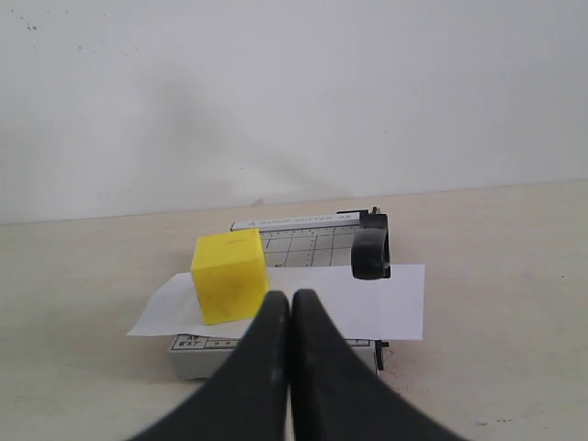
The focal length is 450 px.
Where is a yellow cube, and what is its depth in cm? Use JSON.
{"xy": [230, 271], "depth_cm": 39.1}
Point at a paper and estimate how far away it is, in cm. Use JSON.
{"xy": [372, 310], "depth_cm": 39.1}
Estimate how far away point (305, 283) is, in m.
0.447
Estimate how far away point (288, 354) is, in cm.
9.6
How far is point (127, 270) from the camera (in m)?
0.616
